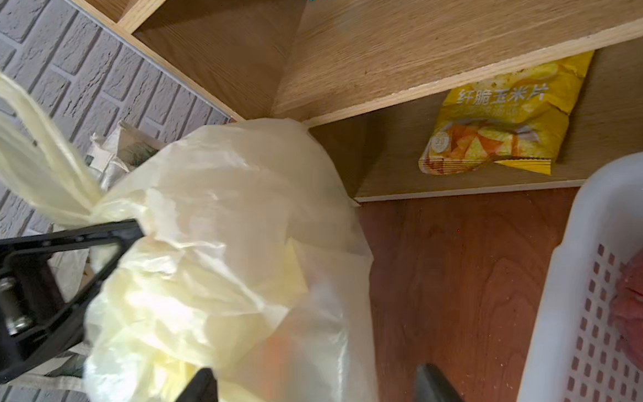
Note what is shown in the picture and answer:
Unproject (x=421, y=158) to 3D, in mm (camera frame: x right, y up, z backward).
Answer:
(107, 44, -403)

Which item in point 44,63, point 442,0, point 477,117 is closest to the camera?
point 442,0

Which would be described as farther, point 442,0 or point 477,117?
point 477,117

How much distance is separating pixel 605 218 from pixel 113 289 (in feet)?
0.90

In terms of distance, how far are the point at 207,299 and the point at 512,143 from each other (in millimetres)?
280

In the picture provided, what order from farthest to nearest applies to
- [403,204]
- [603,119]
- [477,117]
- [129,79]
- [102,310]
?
[129,79]
[403,204]
[477,117]
[603,119]
[102,310]

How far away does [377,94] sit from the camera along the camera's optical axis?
27.9cm

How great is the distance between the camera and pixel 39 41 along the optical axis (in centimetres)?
65.7

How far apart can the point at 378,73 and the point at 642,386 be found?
0.26 metres

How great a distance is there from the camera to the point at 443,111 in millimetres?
400

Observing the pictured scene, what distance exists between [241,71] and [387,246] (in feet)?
0.79

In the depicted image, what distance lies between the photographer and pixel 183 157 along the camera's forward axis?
0.734ft

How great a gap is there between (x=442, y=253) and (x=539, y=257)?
8.7 cm

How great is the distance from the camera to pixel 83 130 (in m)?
0.71

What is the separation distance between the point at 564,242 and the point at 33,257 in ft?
0.99

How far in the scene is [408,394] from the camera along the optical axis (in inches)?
14.00

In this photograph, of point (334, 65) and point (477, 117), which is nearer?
point (334, 65)

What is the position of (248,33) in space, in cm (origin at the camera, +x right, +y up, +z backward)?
(-7.4, 15.7, -36.0)

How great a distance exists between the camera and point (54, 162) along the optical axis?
8.64 inches

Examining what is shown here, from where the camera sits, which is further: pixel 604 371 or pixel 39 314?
pixel 604 371

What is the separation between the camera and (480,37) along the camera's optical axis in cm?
23.4

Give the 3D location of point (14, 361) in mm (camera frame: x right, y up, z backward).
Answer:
(-148, -72, -182)

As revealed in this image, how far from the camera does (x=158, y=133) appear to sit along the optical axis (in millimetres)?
817
